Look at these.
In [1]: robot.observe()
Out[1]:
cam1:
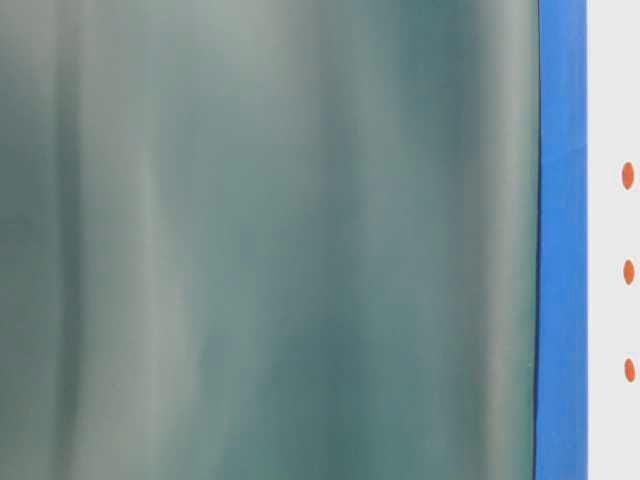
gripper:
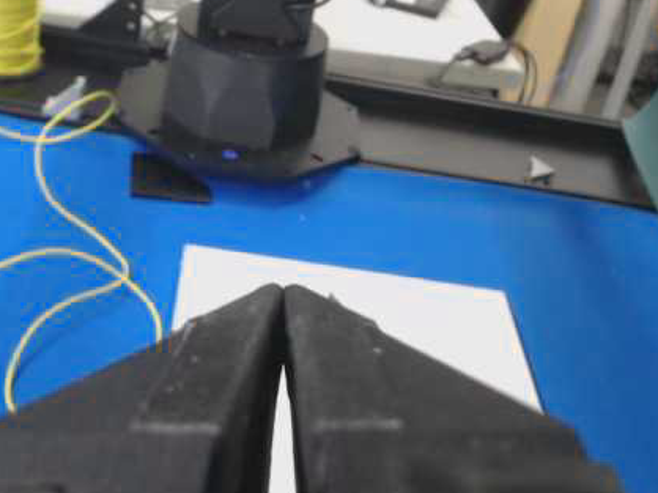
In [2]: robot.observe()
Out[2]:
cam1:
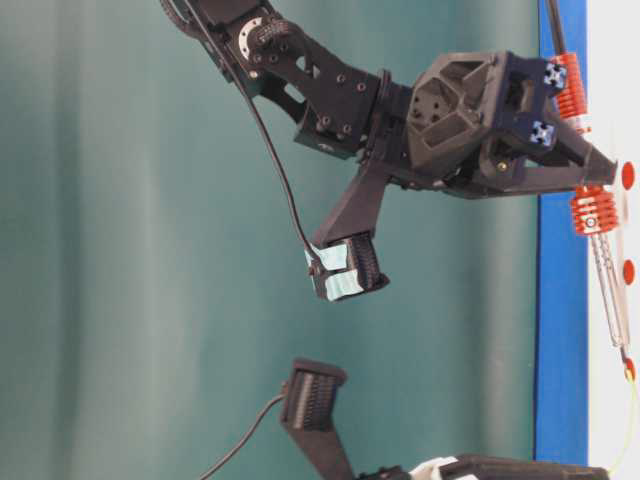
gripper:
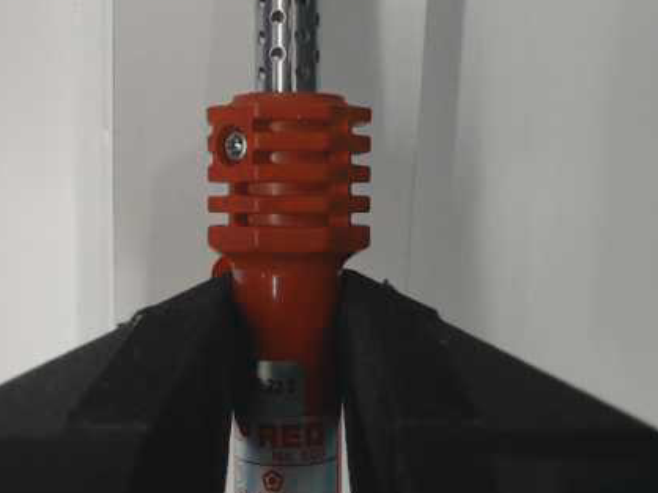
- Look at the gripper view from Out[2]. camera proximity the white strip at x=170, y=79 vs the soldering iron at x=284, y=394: soldering iron
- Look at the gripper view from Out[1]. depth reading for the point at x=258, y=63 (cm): 73.5
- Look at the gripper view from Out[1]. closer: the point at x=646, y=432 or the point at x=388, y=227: point at x=646, y=432
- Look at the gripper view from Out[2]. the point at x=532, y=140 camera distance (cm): 22.1
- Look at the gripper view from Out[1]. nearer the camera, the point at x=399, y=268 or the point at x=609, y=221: point at x=399, y=268
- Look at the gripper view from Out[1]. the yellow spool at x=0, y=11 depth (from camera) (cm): 84.8
